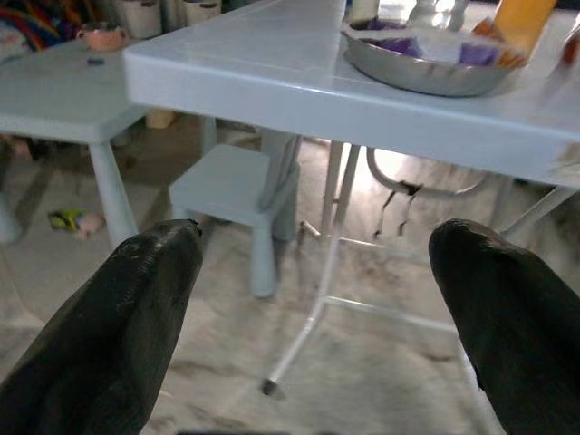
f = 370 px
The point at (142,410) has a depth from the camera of 0.068 m.
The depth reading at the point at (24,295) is 0.958 m.
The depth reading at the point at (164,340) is 0.076 m.
